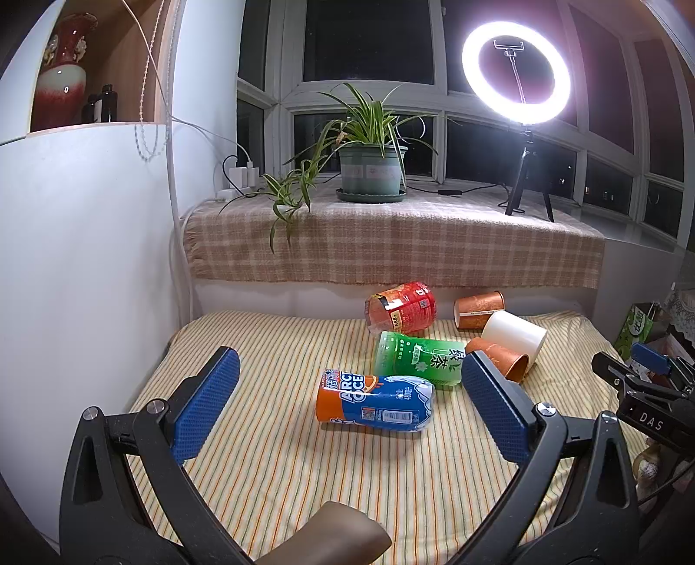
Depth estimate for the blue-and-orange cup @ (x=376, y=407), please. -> About 9.9in.
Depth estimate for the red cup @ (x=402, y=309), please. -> About 15.6in.
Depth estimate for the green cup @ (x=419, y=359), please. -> About 12.5in.
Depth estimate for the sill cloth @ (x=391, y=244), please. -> About 17.9in.
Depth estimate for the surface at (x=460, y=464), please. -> About 8.6in.
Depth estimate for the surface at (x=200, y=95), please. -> About 17.3in.
